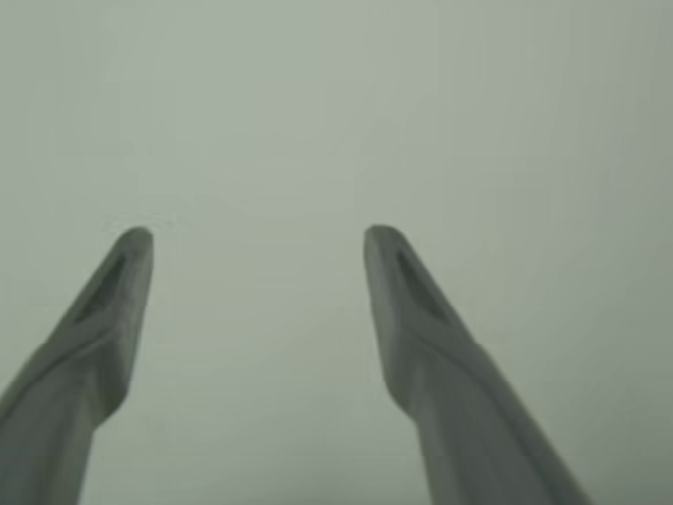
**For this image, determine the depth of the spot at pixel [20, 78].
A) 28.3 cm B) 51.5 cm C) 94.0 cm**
B

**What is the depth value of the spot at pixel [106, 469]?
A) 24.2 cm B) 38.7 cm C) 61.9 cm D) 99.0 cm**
C

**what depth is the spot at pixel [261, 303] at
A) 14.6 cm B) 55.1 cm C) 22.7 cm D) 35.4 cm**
B

